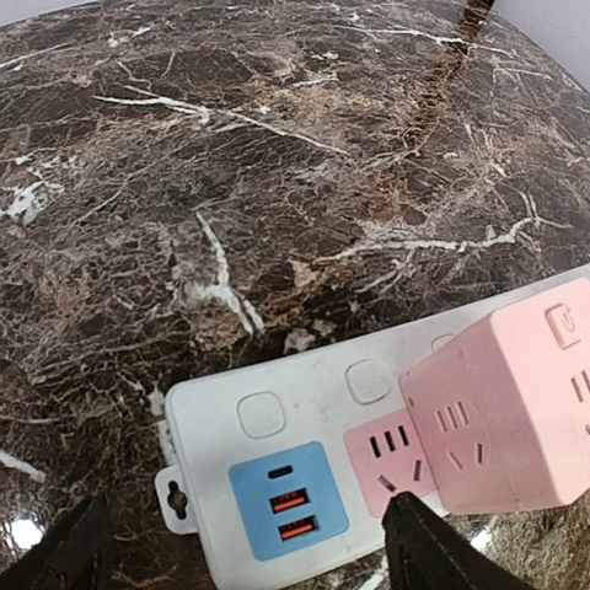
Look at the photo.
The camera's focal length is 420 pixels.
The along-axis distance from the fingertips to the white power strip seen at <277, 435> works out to 0.043 metres.
